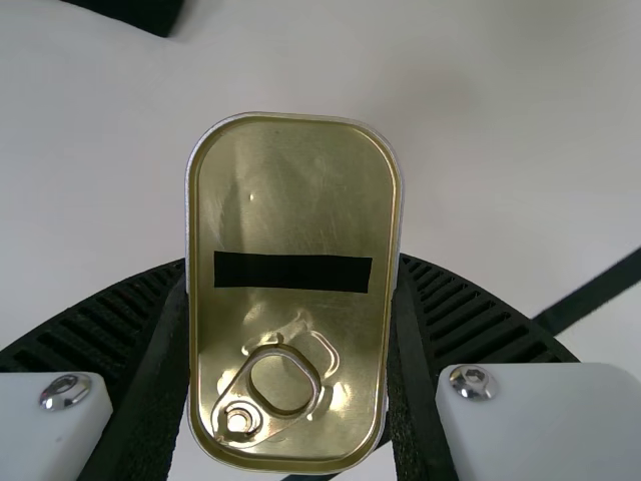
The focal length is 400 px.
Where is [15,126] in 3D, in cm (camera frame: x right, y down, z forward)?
(-18.4, -6.8, 23.4)

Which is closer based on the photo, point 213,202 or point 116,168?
point 213,202

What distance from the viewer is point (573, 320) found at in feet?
0.834

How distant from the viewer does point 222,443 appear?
0.106m

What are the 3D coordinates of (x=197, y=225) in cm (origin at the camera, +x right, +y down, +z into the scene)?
(-3.2, -0.4, 10.1)

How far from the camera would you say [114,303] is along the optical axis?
91mm

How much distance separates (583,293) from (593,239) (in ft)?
0.115

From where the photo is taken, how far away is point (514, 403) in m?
0.060

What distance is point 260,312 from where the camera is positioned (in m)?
0.104

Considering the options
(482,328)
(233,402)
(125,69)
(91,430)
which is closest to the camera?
(91,430)

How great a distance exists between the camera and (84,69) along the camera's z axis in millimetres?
234

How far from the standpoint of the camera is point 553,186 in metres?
0.248

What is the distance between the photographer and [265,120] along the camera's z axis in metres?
0.099

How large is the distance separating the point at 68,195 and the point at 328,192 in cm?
20.8

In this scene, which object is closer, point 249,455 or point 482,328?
point 482,328

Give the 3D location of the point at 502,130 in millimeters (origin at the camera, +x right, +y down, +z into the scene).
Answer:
(113, -68, 244)

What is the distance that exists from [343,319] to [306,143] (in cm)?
4.6

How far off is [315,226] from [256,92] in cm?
16.5

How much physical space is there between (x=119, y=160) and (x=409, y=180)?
17.7 cm

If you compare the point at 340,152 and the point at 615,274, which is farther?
the point at 615,274

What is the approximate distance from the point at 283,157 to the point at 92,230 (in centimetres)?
19.2

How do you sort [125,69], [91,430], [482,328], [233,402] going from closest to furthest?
[91,430], [482,328], [233,402], [125,69]

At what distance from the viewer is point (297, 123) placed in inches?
3.89
